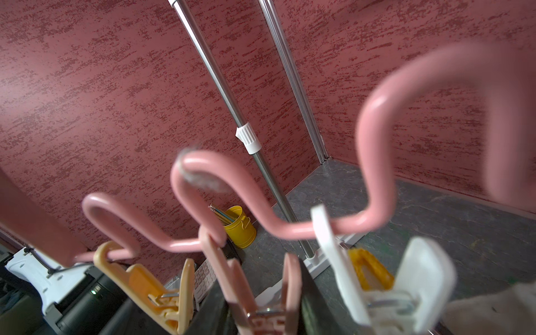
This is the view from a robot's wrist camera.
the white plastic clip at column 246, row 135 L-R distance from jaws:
left by 3.5 cm
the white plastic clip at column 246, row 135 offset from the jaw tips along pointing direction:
25.1 cm
